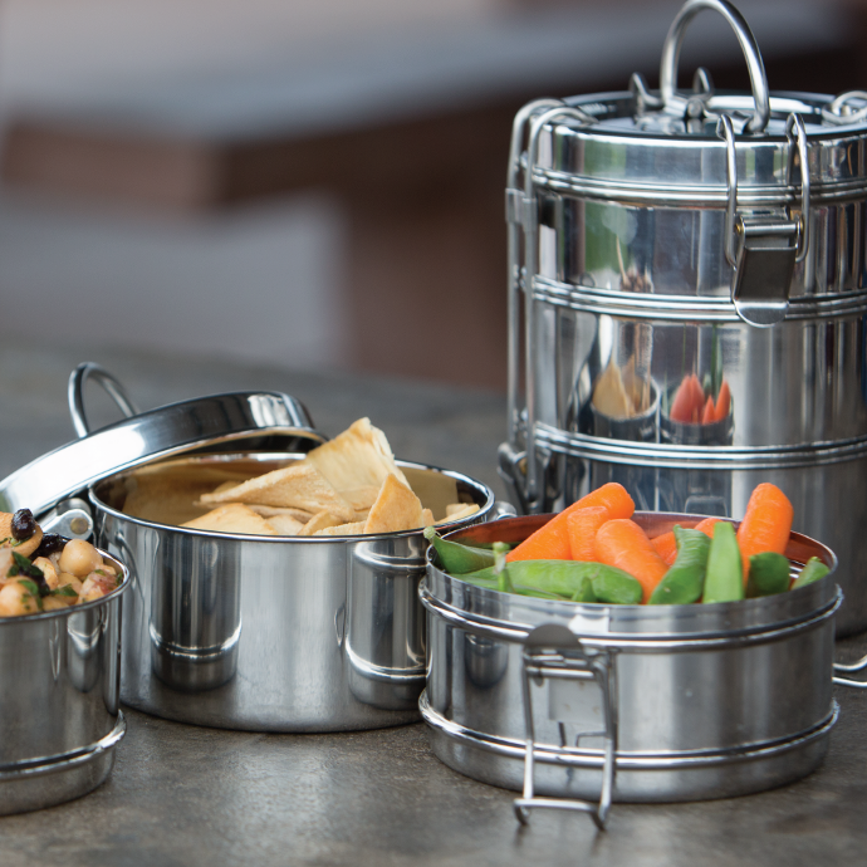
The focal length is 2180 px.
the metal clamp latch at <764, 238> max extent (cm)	7.6
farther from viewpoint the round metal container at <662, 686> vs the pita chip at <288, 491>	pita chip
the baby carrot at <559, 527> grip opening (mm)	16
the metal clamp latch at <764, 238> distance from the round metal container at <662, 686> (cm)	18.8
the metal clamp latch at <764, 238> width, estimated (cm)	2.9
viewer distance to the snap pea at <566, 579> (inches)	27.4
